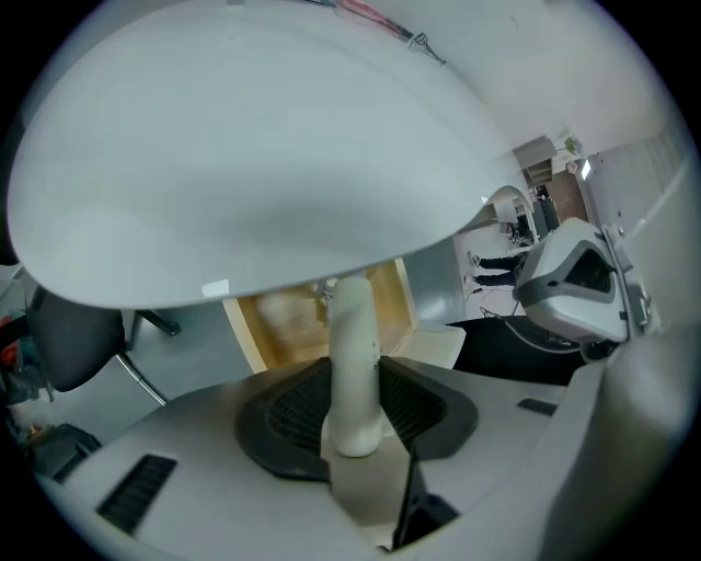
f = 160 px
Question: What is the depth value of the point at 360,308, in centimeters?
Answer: 10.6 centimeters

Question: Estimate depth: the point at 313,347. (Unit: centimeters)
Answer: 26.9 centimeters

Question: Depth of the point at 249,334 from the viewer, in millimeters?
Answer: 142 millimeters

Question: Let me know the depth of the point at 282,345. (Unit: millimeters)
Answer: 247 millimeters

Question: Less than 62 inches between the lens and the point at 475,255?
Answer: no

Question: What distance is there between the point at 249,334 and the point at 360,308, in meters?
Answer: 0.117 meters

